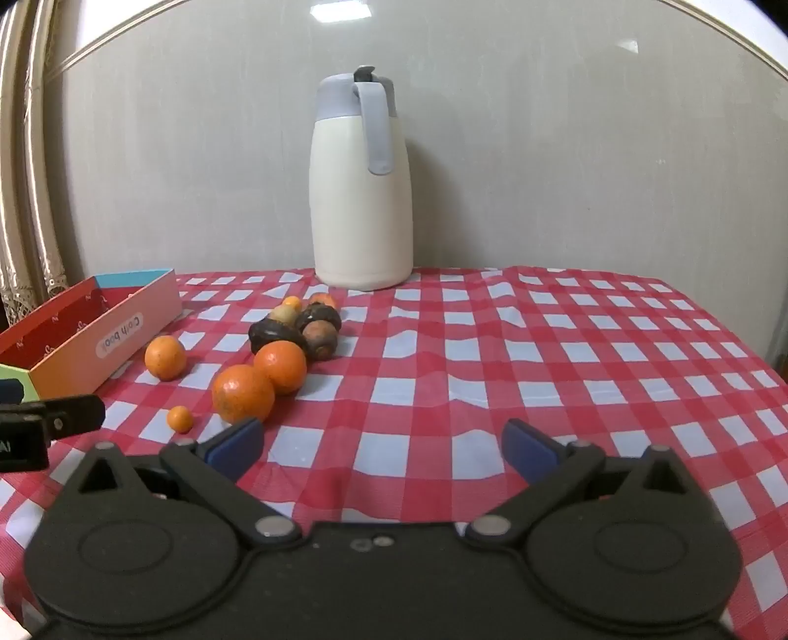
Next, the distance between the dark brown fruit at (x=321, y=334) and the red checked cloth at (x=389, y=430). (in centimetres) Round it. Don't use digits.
Eleven centimetres.
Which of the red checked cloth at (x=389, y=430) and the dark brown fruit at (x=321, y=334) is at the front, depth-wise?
The red checked cloth.
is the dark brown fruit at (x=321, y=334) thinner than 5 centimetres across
Yep.
